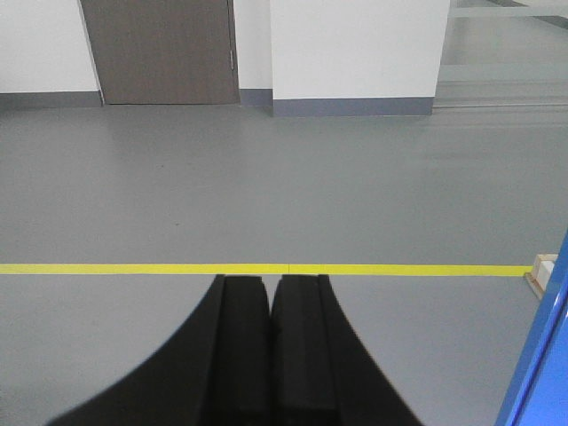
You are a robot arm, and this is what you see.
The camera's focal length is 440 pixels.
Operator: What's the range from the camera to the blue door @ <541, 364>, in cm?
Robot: 66.2
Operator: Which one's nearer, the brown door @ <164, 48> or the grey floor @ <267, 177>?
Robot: grey floor
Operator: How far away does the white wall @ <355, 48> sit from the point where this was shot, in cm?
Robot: 248.8
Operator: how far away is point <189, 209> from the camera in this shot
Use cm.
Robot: 183.0
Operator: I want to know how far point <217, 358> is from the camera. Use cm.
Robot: 9.1
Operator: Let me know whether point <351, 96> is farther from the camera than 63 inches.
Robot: Yes
